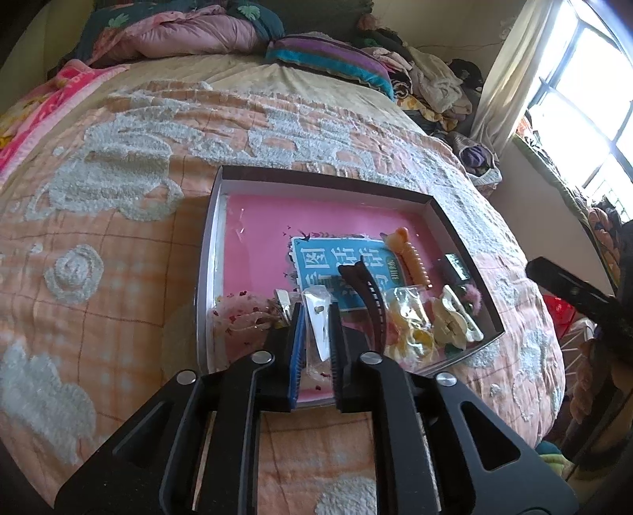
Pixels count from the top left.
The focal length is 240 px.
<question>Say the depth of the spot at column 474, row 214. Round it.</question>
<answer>44 centimetres.</answer>
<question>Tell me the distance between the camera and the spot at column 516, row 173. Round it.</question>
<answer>122 centimetres.</answer>
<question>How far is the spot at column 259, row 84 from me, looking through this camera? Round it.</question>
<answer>55 centimetres.</answer>
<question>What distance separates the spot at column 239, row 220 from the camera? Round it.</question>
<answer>24 centimetres.</answer>
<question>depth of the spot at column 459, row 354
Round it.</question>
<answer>19 centimetres.</answer>
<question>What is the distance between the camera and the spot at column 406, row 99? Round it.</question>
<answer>126 centimetres.</answer>
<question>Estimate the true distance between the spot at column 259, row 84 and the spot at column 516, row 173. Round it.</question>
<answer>171 centimetres.</answer>
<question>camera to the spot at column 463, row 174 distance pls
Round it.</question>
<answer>60 centimetres.</answer>
